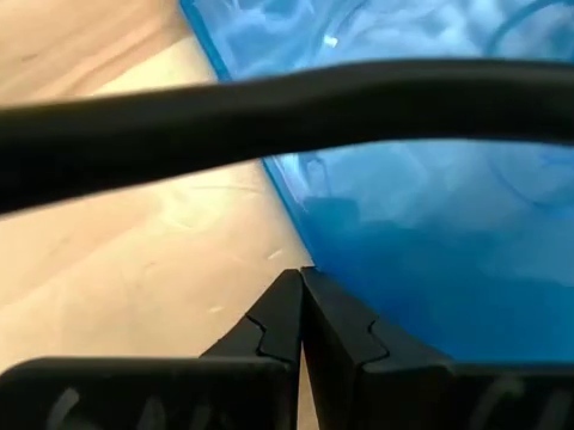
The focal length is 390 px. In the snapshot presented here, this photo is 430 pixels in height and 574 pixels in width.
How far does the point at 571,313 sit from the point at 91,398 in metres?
0.130

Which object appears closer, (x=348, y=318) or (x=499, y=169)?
(x=348, y=318)

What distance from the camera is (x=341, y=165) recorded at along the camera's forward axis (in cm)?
11.3

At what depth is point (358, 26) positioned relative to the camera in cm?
11.9

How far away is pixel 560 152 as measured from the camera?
118 mm

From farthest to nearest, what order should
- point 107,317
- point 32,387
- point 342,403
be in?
1. point 107,317
2. point 342,403
3. point 32,387

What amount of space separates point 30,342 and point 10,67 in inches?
3.19

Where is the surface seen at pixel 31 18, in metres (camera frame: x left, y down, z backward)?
(0.079, -0.061, -0.115)

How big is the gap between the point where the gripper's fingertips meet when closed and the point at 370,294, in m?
0.019

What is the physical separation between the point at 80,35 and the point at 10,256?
6.9cm

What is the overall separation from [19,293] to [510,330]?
0.453 feet

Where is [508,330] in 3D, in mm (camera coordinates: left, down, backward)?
(-64, 33, -113)

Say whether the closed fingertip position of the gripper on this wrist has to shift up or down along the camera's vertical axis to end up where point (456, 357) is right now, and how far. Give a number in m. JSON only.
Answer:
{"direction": "down", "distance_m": 0.020}

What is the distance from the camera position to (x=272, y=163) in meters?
0.111

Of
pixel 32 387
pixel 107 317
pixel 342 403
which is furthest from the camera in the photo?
pixel 107 317

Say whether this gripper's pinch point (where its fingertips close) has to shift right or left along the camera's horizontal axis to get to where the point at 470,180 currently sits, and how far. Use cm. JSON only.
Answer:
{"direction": "right", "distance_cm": 4.9}

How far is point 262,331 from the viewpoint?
0.068m

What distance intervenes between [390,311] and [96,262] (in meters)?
0.083

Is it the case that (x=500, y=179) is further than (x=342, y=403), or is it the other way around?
(x=500, y=179)

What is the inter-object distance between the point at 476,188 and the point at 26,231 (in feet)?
0.424

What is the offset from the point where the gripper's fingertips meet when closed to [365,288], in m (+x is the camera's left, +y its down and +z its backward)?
(-0.017, 0.001, 0.000)

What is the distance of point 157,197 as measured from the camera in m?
0.109

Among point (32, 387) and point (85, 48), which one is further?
point (85, 48)

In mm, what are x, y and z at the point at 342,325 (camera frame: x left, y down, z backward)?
(-10, 20, -72)

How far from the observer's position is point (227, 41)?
0.116 metres

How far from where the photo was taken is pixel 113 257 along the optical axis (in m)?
0.105

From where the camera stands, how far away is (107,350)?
0.329ft
